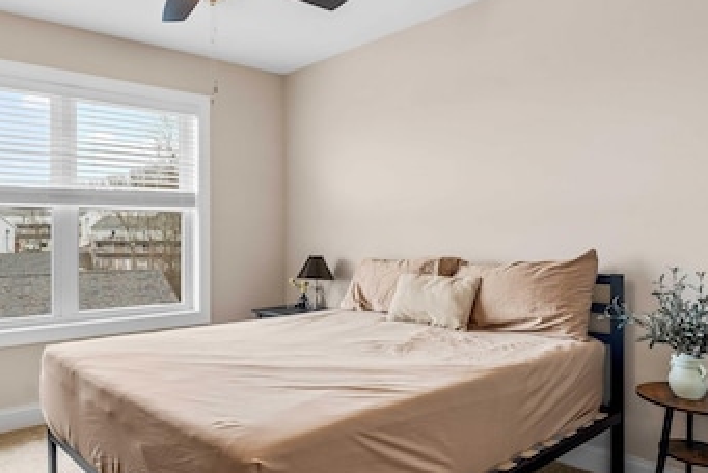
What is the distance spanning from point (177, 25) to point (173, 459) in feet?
10.0

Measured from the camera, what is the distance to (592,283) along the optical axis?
2.82 meters

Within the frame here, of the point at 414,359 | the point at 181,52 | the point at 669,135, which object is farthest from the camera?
the point at 181,52

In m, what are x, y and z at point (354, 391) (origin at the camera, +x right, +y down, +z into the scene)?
(-0.01, 0.49, 1.71)

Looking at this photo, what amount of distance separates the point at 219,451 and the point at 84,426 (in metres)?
0.90

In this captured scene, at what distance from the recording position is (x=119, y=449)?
1.66 meters

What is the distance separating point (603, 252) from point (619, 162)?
450 mm

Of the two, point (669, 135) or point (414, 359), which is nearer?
point (414, 359)

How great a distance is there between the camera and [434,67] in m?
3.72

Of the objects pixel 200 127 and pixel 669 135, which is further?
pixel 200 127

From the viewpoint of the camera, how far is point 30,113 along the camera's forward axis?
135 inches

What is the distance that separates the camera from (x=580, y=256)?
2.94 m

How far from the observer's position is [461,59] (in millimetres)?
3580

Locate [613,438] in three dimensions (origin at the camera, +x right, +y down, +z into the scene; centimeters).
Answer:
(125, 100, 281)

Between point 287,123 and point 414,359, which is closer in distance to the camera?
point 414,359

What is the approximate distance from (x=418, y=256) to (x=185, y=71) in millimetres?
2229

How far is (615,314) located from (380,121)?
205 centimetres

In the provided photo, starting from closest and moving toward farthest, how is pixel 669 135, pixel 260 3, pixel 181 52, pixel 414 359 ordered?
pixel 414 359, pixel 669 135, pixel 260 3, pixel 181 52

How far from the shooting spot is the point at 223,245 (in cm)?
441

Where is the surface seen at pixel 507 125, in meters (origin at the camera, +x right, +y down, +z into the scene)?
(0.86, -0.63, 3.36)

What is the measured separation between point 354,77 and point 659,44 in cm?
204

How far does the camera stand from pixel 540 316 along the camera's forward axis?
2809mm

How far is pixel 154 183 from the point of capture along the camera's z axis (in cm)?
406
